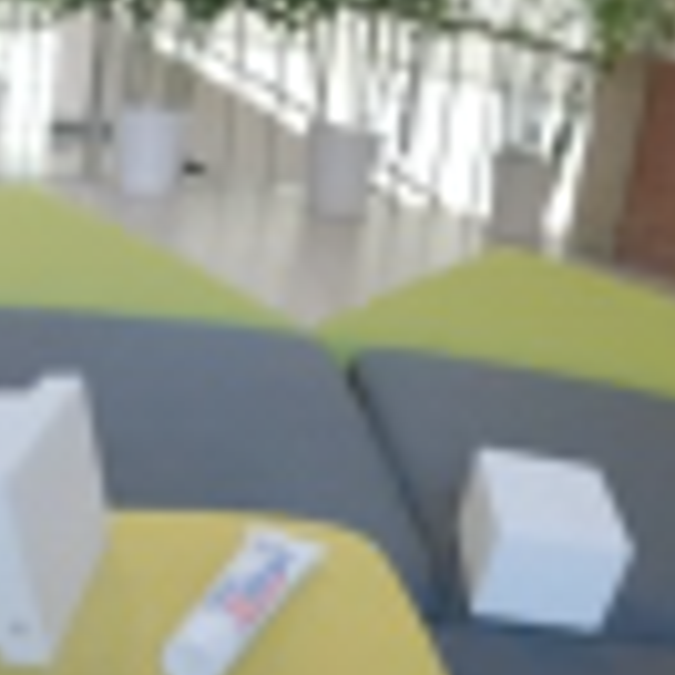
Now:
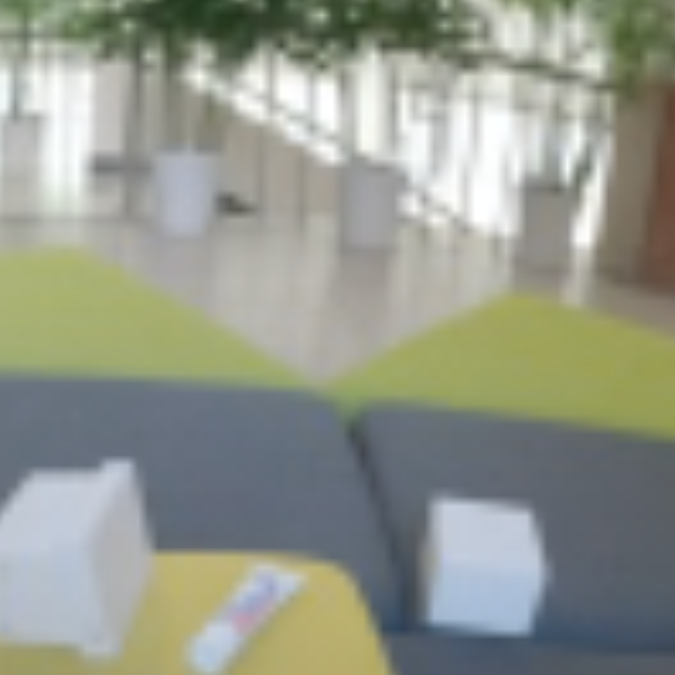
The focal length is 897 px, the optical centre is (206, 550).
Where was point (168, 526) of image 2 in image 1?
[126, 479]
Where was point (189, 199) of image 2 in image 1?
[152, 157]
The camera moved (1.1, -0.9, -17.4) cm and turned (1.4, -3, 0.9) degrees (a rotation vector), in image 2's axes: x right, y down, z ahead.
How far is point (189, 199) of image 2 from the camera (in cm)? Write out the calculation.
Same point in image 1: (152, 157)
Lens distortion: too large to triangulate
Depth by eye ≈ 374.4 cm
